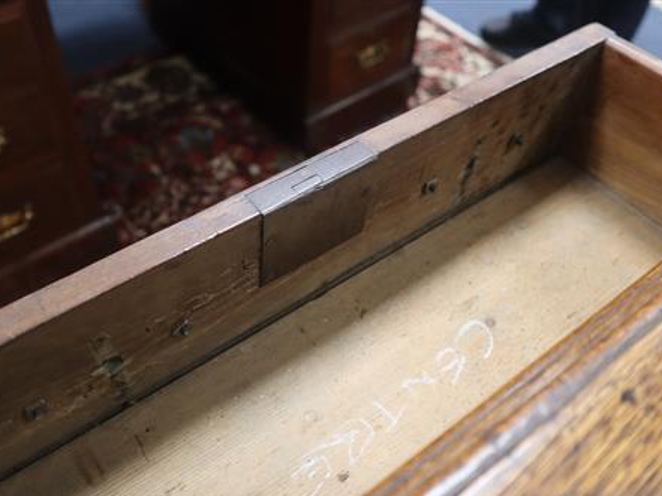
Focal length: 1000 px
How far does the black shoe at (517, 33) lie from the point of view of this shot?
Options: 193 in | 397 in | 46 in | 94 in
94 in
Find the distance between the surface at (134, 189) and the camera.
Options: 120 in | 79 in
79 in
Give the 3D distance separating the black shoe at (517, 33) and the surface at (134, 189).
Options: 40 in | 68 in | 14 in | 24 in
40 in
